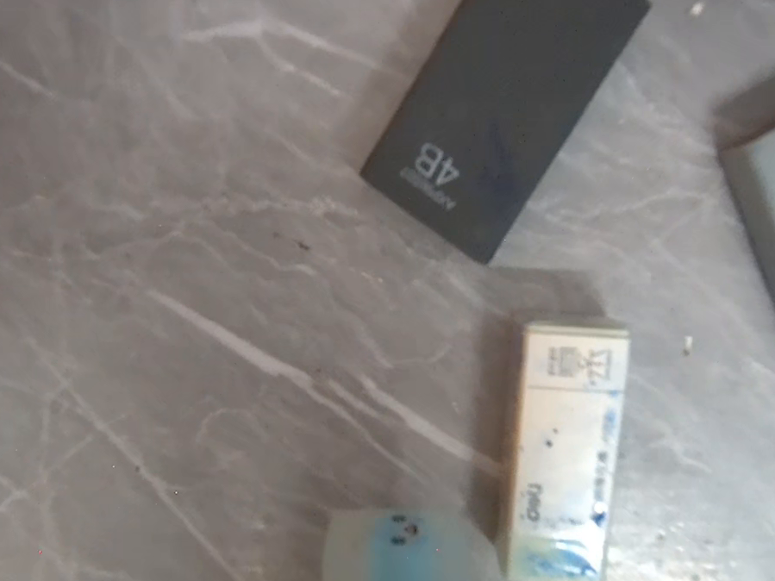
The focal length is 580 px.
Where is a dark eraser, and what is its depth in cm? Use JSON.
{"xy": [546, 20], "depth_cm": 8.7}
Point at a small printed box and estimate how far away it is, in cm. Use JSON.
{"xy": [574, 361], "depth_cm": 9.3}
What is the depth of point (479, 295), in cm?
10.4
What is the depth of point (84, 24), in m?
0.097
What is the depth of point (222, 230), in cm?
10.2
